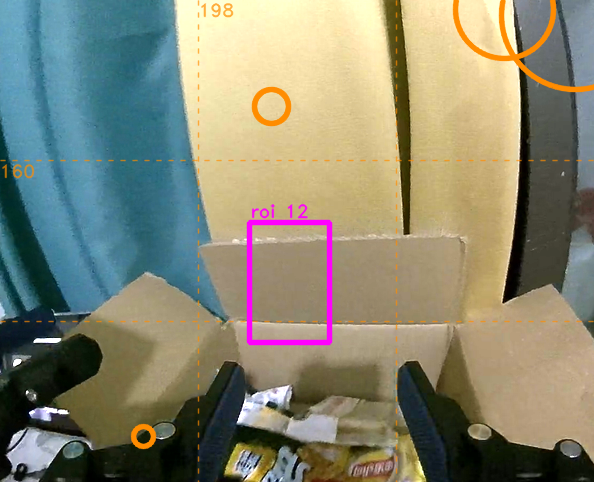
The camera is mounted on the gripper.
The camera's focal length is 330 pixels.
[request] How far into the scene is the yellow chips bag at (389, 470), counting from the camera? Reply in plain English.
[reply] The yellow chips bag at (389, 470) sits about 0.213 m away.
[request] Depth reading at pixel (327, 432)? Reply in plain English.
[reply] I'd estimate 0.256 m.
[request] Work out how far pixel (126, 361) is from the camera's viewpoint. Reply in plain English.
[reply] Close to 0.265 m.
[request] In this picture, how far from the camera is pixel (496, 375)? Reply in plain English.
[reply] 0.214 m from the camera.
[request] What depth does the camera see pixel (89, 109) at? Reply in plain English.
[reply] Pixel (89, 109) sits about 0.283 m away.
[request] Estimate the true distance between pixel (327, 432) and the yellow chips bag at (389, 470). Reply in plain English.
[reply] Roughly 0.068 m.
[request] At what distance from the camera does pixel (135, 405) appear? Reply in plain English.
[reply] It's roughly 0.235 m from the lens.
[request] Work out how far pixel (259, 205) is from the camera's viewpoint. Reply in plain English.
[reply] Around 0.304 m.
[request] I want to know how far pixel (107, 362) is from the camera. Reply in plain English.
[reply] 0.251 m from the camera.
